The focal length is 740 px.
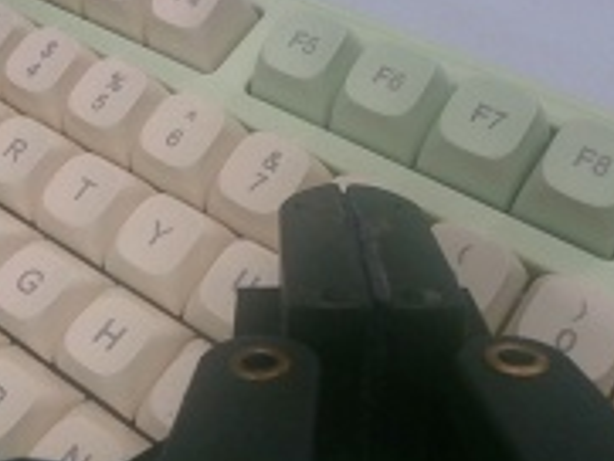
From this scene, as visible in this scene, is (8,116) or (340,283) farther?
(8,116)

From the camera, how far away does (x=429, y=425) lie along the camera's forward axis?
0.079 meters

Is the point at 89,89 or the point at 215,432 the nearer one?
the point at 215,432

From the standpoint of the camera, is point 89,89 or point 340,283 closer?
point 340,283

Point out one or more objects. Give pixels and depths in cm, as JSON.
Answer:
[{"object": "keyboard", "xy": [83, 188], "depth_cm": 13.4}]

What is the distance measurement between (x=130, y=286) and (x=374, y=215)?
2.21 inches

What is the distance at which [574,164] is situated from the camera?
0.389 feet

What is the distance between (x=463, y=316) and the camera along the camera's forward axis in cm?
7.6

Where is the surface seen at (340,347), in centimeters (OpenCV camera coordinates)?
(0.3, 1.2, 7.7)

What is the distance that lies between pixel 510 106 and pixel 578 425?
7.2cm

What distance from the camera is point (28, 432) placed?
112mm

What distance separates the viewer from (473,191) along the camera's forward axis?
0.128m

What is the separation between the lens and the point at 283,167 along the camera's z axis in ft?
0.419

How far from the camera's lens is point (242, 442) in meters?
0.061

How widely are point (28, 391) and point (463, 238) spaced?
7.3 centimetres

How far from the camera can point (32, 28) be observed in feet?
0.515

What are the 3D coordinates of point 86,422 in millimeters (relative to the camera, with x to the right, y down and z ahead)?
(-34, 30, 113)

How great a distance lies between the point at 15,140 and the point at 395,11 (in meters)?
0.105
